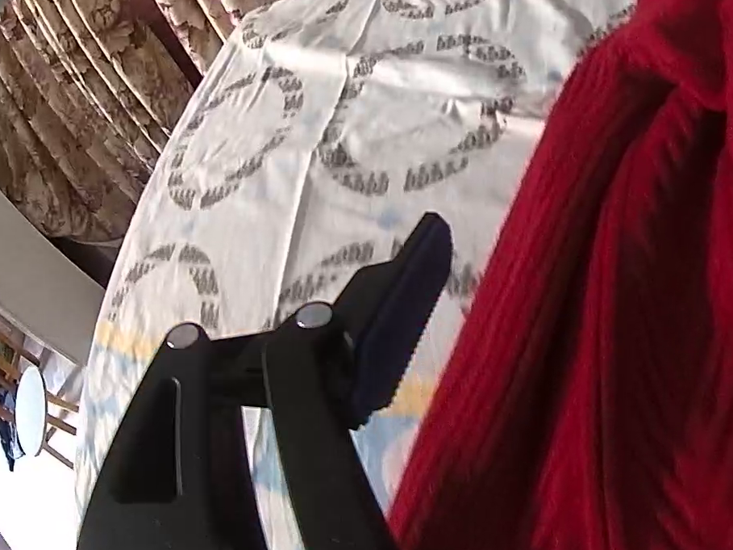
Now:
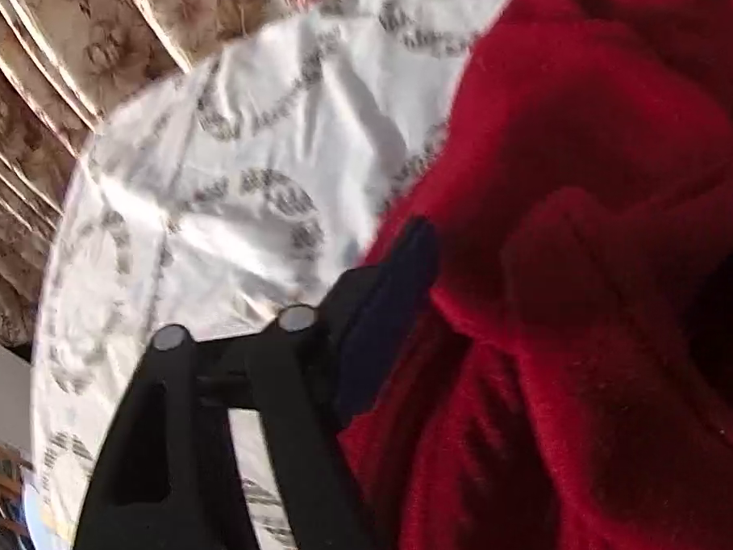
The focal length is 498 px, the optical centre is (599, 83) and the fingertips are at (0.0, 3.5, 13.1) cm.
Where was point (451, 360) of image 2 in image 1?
[652, 108]
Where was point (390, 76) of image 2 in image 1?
out of view
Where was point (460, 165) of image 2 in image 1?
[652, 14]
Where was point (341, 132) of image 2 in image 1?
[535, 14]
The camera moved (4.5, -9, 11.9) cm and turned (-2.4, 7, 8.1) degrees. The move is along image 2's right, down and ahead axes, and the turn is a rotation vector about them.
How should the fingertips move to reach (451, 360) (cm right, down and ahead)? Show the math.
In image 1: (652, 108)
Lens distortion: too large to triangulate
Depth ≈ 14.3 cm
Right of the camera ≈ -4.9 cm
Down from the camera ≈ 9.3 cm
From the fingertips = (right, down, depth) - fingertips = (-4.9, 9.3, 14.3) - (0.0, 3.5, 13.1) = (-4.9, 5.8, 1.2) cm
Between the fingers? no
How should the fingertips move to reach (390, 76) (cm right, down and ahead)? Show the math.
In image 1: out of view, so can't triangulate
Depth ≈ 29.1 cm
Right of the camera ≈ -13.0 cm
Down from the camera ≈ -0.4 cm
From the fingertips = (right, down, depth) - fingertips = (-13.0, -0.4, 29.1) - (0.0, 3.5, 13.1) = (-13.0, -3.9, 16.0) cm
Between the fingers? no
